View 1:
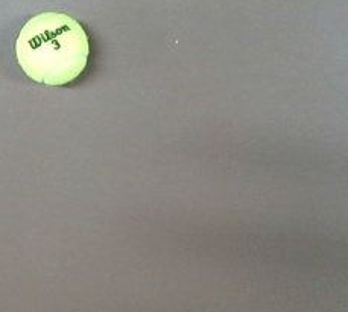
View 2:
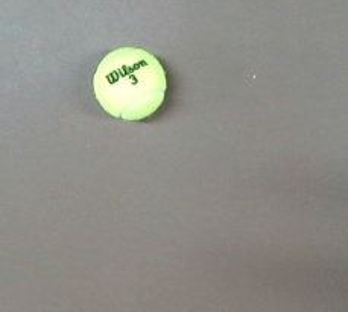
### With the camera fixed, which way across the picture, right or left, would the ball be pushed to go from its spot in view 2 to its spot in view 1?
Left.

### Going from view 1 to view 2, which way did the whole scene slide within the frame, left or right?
Right.

